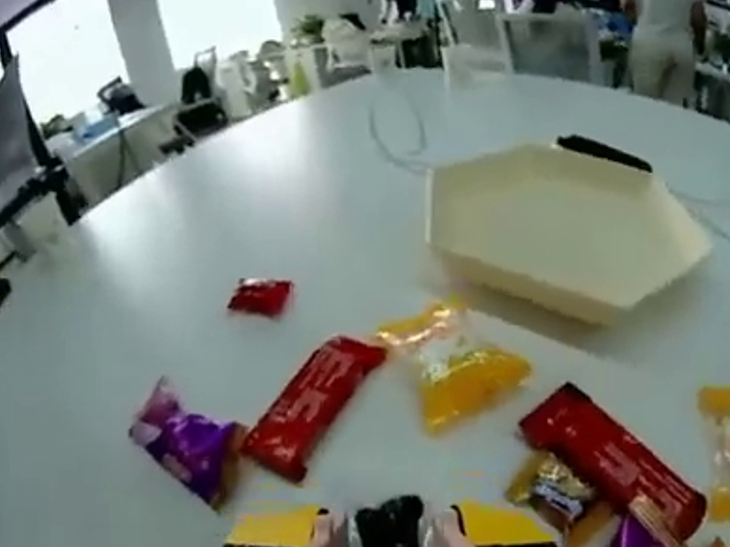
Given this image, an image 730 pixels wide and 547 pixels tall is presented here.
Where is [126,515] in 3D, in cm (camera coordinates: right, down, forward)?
(-12.6, 11.8, 14.9)

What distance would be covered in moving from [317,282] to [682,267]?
0.240m

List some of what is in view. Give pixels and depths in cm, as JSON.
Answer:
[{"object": "red bar", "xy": [313, 405], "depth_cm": 17.7}, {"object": "yellow snack bag", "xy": [454, 367], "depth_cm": 17.4}, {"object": "tray", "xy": [567, 230], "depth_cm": 27.0}, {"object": "purple wrapper", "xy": [183, 438], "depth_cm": 16.5}, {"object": "small red packet", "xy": [258, 294], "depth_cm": 26.2}]

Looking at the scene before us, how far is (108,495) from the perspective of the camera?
0.159 metres

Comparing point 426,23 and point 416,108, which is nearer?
point 416,108

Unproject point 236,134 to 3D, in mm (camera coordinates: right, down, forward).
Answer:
(-244, -268, 698)

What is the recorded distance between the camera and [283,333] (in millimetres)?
238

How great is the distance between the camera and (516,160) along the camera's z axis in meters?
0.331

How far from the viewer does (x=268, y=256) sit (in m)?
0.314

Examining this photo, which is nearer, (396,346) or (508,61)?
(396,346)

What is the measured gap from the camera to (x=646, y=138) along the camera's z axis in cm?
43.9

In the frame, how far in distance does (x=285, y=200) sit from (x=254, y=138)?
305 mm

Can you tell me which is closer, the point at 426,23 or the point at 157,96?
the point at 426,23

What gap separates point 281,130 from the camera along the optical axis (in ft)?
2.096

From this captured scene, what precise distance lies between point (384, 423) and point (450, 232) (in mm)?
149

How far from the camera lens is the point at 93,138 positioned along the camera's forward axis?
6.078 ft

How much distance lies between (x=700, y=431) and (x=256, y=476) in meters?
0.219

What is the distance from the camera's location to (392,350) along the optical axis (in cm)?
21.1
